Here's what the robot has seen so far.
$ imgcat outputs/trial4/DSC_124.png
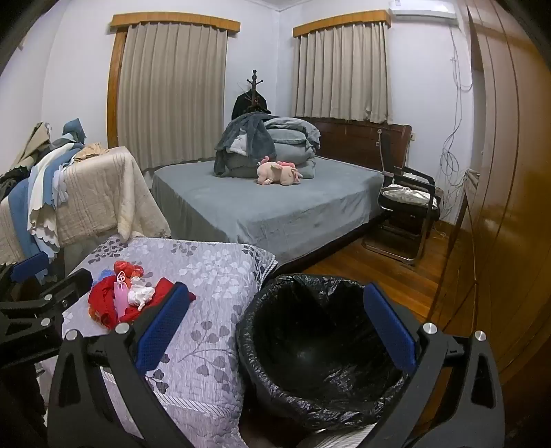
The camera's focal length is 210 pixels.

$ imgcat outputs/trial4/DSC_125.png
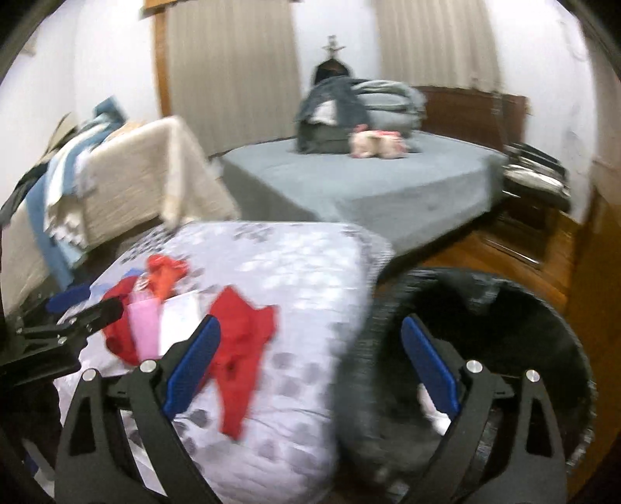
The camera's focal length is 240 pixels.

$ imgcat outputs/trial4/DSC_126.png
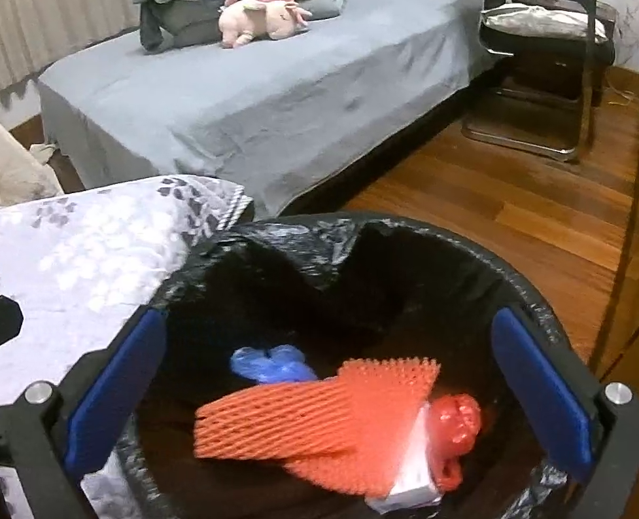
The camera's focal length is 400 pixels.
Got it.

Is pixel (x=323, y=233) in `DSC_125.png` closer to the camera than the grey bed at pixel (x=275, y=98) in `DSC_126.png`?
yes
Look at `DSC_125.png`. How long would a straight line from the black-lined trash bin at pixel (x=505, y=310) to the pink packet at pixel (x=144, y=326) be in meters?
0.48
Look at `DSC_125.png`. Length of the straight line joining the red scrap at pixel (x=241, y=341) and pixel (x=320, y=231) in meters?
0.28
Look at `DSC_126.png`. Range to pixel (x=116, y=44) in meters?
1.64
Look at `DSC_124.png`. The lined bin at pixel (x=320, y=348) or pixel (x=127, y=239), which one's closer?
lined bin at pixel (x=320, y=348)
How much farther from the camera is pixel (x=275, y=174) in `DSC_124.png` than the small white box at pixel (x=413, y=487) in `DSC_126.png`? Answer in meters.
1.13
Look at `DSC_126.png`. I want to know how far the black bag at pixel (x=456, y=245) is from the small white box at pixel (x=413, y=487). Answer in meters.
0.21
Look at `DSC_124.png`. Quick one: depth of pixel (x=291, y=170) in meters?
1.38
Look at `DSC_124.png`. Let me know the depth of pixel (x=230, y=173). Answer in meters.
1.69
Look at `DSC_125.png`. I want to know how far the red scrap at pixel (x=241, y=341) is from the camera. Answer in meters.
0.22
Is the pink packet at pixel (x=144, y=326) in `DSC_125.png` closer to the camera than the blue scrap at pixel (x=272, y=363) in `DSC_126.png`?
yes
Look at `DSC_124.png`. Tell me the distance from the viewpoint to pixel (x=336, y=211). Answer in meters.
1.32
